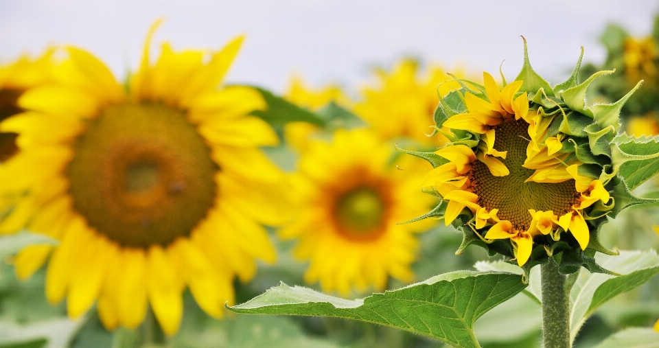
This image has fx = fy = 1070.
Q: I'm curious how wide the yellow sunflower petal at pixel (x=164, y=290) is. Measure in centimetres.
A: It's about 2.8 cm across.
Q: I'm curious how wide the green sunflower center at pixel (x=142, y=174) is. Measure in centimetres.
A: It's about 12.0 cm across.
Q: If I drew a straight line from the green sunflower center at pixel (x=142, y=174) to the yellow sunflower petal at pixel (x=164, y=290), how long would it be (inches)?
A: It's about 3.9 in.
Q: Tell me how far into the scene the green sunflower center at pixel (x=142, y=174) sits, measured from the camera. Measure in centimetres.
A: Close to 90.6 cm.
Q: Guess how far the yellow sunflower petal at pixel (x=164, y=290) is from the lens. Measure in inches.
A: Approximately 35.0 in.
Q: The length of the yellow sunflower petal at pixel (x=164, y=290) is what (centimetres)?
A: Looks like 7.5 cm.
